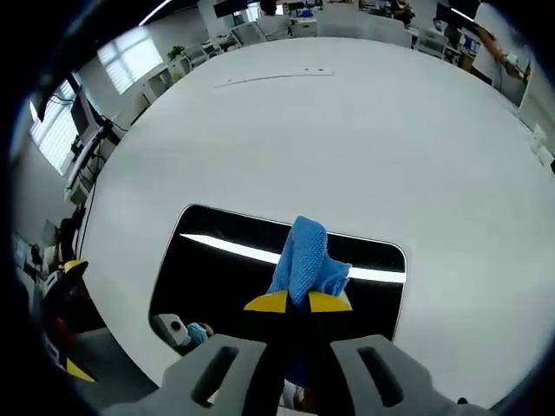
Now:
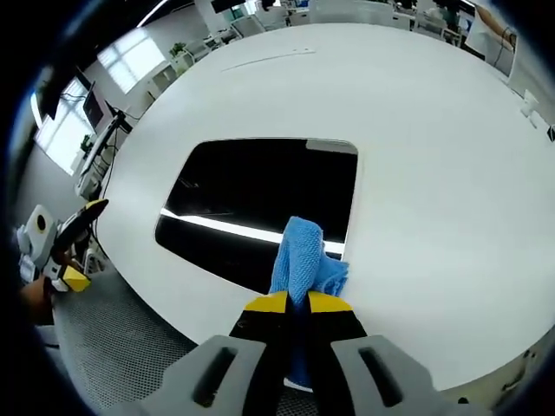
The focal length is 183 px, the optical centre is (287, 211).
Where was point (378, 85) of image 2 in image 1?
[418, 136]
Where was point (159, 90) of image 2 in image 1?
[154, 94]
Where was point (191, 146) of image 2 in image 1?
[182, 198]
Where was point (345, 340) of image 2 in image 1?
on the gripper
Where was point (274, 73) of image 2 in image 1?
[288, 98]
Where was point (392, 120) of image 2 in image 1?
[439, 198]
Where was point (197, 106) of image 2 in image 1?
[190, 131]
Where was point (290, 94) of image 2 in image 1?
[316, 139]
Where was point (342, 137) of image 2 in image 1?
[390, 226]
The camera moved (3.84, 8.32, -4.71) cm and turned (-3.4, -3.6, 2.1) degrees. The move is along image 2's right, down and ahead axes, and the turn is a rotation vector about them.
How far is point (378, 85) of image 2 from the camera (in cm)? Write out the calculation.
Match in image 1: (418, 136)
Lens distortion: too large to triangulate
Depth by eye ≈ 21.5 cm
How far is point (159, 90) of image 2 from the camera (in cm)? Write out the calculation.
Match in image 1: (154, 94)
Lens distortion: too large to triangulate
Depth by eye ≈ 275.8 cm
